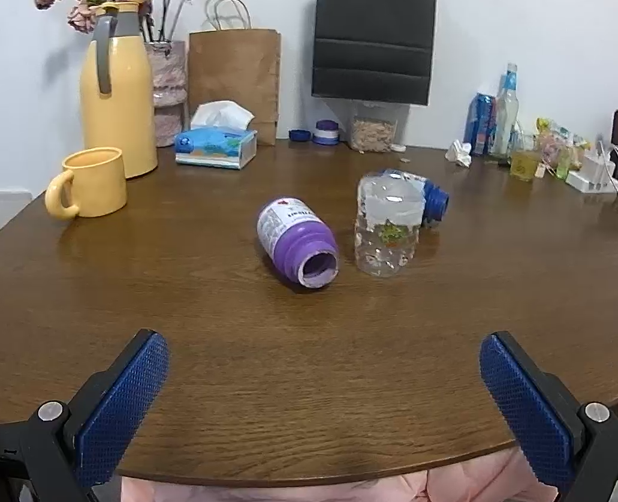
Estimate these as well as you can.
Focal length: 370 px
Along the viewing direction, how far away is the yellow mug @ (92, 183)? approximately 42.9 cm
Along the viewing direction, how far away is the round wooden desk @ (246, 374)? approximately 26.1 cm
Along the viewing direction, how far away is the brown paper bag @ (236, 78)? approximately 73.4 cm
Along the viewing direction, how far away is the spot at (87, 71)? approximately 46.6 cm
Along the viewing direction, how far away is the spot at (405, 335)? approximately 30.7 cm
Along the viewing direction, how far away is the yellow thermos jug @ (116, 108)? approximately 50.9 cm
